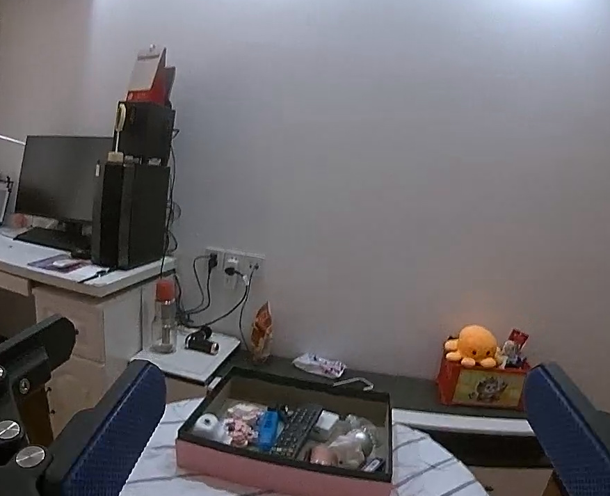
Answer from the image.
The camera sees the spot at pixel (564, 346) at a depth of 150 cm.
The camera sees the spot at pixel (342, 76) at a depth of 152 cm.
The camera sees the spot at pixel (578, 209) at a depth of 143 cm.
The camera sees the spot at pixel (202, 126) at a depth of 163 cm.
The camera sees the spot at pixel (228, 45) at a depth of 157 cm.
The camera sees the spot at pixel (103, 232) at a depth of 137 cm.
